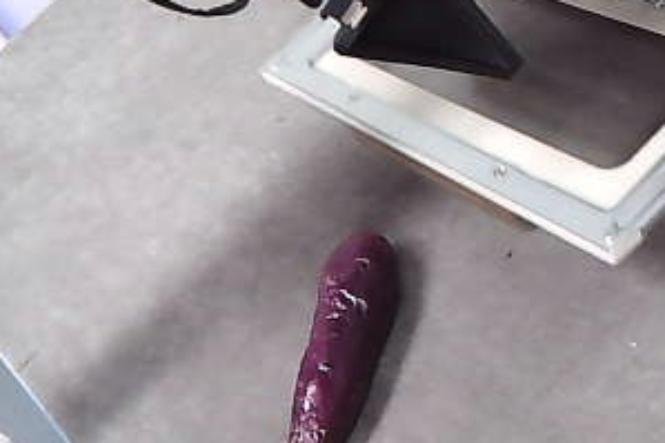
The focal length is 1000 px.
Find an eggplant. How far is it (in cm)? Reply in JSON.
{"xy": [339, 341], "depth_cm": 53.4}
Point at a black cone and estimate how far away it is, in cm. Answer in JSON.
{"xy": [452, 27], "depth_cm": 46.8}
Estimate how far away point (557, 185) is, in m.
0.513
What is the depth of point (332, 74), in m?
0.636
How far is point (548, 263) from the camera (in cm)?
54.5
